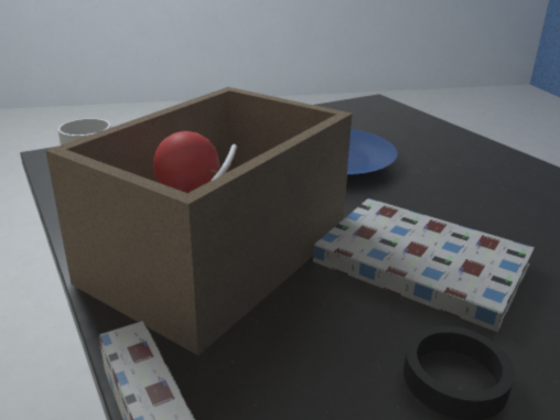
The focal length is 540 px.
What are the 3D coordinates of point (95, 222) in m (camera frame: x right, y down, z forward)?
(-0.190, 0.012, 0.553)

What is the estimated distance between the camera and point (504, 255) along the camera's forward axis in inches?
26.16

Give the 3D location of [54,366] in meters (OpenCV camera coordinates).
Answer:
(-0.655, 0.454, 1.572)

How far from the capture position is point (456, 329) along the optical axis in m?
0.547

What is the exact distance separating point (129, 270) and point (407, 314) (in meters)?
0.302

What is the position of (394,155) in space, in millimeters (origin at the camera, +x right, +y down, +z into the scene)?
(198, -94, 941)

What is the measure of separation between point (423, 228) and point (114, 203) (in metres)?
0.402

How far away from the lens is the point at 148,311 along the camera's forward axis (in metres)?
0.561

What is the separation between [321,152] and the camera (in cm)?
63.7

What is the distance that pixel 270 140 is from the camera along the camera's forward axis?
750mm

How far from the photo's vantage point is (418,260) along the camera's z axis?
650mm

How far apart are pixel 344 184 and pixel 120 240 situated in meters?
0.311

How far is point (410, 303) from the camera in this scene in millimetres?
619

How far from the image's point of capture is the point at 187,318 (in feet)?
1.719

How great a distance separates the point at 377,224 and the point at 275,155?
0.756 ft

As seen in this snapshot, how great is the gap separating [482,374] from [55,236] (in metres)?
0.550

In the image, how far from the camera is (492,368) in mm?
525
